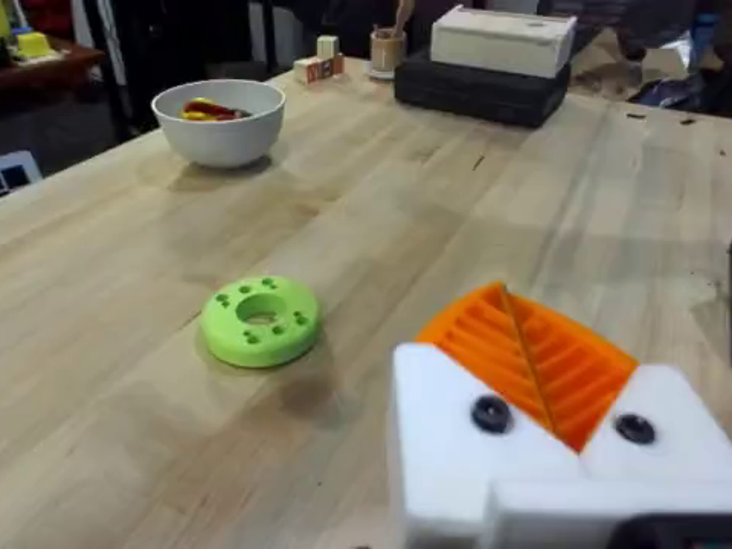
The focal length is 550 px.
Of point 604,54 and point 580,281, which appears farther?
point 604,54

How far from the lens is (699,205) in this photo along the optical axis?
1.997 feet

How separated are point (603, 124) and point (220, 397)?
27.03 inches

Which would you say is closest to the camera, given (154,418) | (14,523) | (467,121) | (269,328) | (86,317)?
(14,523)

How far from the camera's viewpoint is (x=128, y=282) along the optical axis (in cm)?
47.7

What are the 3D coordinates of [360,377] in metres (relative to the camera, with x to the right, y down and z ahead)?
(-0.004, 0.072, 0.390)

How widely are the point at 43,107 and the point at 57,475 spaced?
3683 mm

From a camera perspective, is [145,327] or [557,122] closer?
[145,327]

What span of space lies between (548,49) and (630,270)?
39.7 centimetres

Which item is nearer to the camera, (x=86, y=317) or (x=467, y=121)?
(x=86, y=317)

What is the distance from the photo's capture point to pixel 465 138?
752mm

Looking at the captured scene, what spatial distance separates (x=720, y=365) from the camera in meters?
0.406

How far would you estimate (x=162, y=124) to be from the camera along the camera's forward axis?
61.2 centimetres

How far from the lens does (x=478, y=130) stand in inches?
30.67

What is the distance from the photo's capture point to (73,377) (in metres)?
0.386

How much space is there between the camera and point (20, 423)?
0.354 meters

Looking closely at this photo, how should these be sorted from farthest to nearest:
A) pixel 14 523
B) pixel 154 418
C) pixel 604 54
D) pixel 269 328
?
1. pixel 604 54
2. pixel 269 328
3. pixel 154 418
4. pixel 14 523

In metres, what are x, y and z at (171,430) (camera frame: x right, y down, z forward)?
(-0.123, 0.099, 0.351)

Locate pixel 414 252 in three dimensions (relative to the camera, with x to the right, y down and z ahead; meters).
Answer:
(0.045, -0.021, 0.521)

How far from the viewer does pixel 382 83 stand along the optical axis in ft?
3.128

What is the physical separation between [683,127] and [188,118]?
0.682 m

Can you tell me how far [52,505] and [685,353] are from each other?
0.434 meters

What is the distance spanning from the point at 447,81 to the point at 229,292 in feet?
1.713
